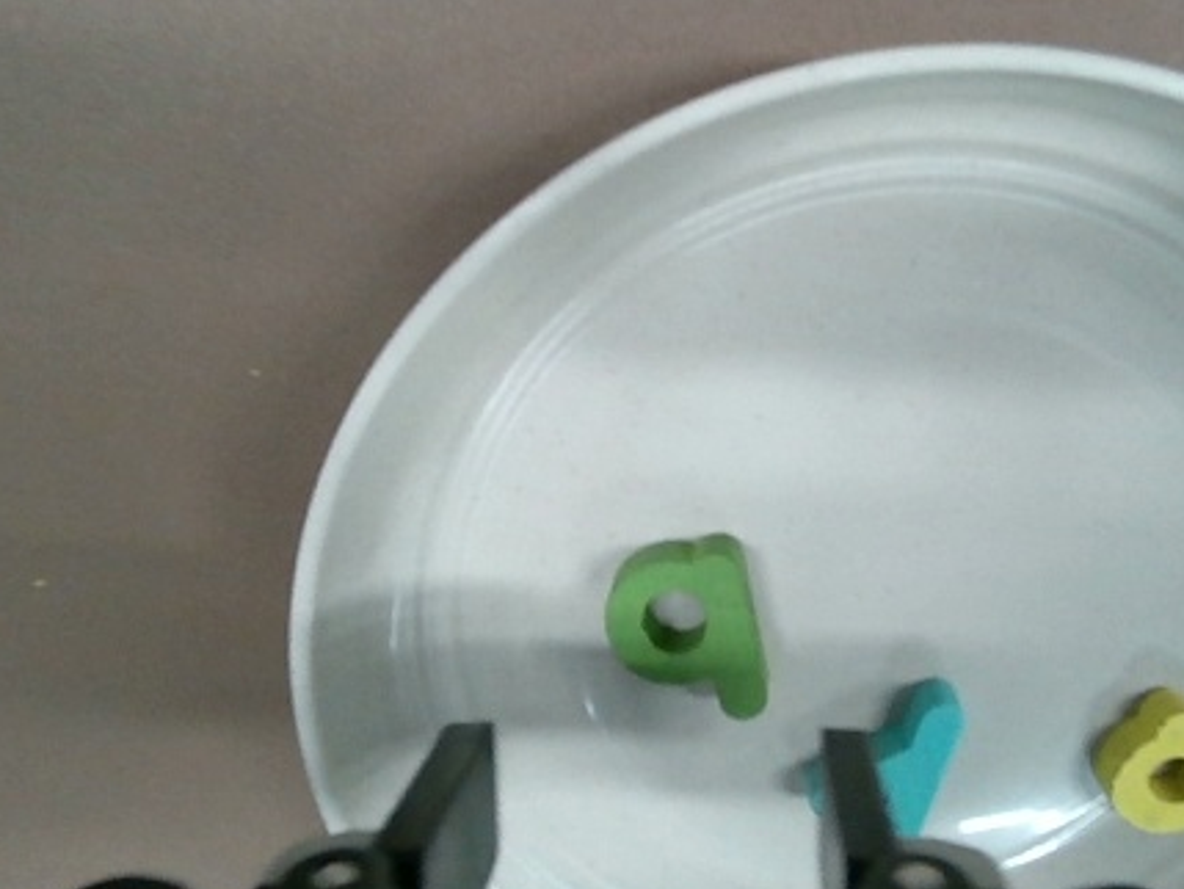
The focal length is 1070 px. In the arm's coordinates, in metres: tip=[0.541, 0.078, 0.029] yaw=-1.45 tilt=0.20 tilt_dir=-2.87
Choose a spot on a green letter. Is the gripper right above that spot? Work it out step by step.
Green letter: pixel (691, 622)
Spot straight below the gripper: (665, 684)
Error right in the picture ≈ 0.005 m
Error up in the picture ≈ 0.013 m
Picture right, in the arm's axes = (cos(yaw), sin(yaw)) = (cos(-1.45), sin(-1.45)) = (0.121, -0.993)
Picture up, in the arm's axes = (-sin(yaw), cos(yaw)) = (0.993, 0.121)
Move = error right × picture right + error up × picture up = 0.005 × (0.121, -0.993) + 0.013 × (0.993, 0.121) = (0.014, -0.003) m
Target = tip + move = (0.541, 0.078) + (0.014, -0.003) = (0.555, 0.075) m
Distance to move = √(0.014² + (-0.003)²) = 0.014 m
Lined up (within 0.02 m)? 0.014 < 0.02, so yes
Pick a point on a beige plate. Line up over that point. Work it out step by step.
Beige plate: pixel (948, 285)
Spot straight below the gripper: (665, 684)
Error right in the picture ≈ 0.047 m
Error up in the picture ≈ 0.071 m
Picture right, in the arm's axes = (cos(yaw), sin(yaw)) = (cos(-1.45), sin(-1.45)) = (0.121, -0.993)
Picture up, in the arm's axes = (-sin(yaw), cos(yaw)) = (0.993, 0.121)
Move = error right × picture right + error up × picture up = 0.047 × (0.121, -0.993) + 0.071 × (0.993, 0.121) = (0.076, -0.038) m
Target = tip + move = (0.541, 0.078) + (0.076, -0.038) = (0.617, 0.040) m
Distance to move = √(0.076² + (-0.038)²) = 0.085 m
Lined up before the move (within 0.02 m)? 0.085 ≥ 0.02, so no
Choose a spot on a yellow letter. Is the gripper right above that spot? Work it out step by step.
Yellow letter: pixel (1174, 757)
Spot straight below the gripper: (665, 684)
Error right in the picture ≈ 0.096 m
Error up in the picture ≈ -0.022 m
Picture right, in the arm's axes = (cos(yaw), sin(yaw)) = (cos(-1.45), sin(-1.45)) = (0.121, -0.993)
Picture up, in the arm's axes = (-sin(yaw), cos(yaw)) = (0.993, 0.121)
Move = error right × picture right + error up × picture up = 0.096 × (0.121, -0.993) + (-0.022) × (0.993, 0.121) = (-0.010, -0.098) m
Target = tip + move = (0.541, 0.078) + (-0.010, -0.098) = (0.531, -0.020) m
Distance to move = √((-0.010)² + (-0.098)²) = 0.099 m
Lined up (within 0.02 m)? 0.099 ≥ 0.02, so no
